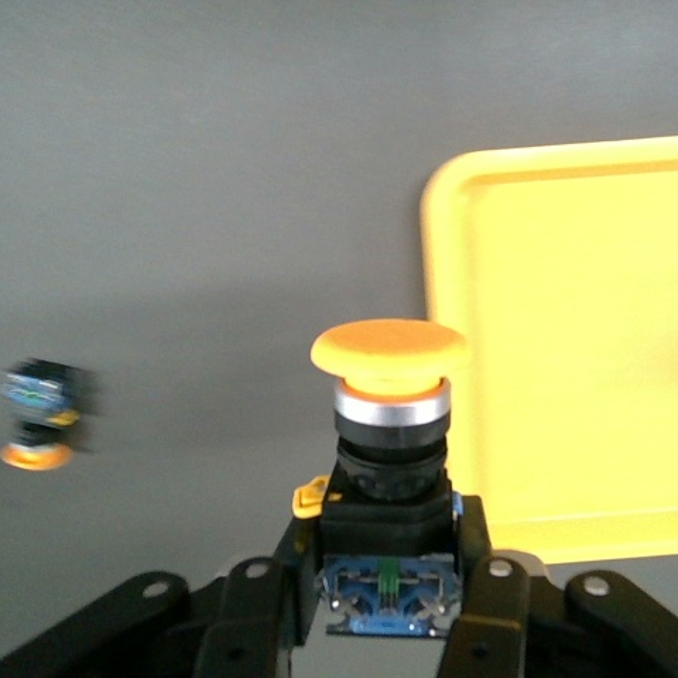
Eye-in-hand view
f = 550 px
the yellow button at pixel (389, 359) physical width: 3.7 cm
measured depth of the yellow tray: 40.1 cm
